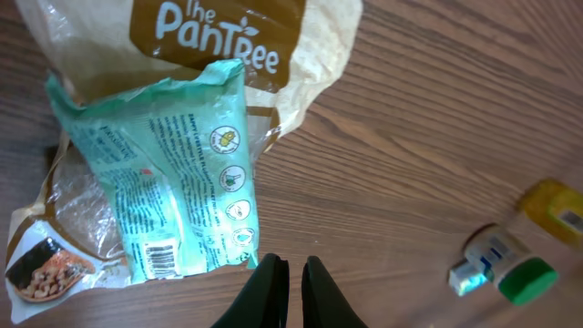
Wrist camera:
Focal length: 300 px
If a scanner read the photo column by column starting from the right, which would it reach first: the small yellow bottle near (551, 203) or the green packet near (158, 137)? The small yellow bottle
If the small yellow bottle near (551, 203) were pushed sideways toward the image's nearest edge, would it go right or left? Right
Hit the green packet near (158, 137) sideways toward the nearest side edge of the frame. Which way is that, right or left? Left
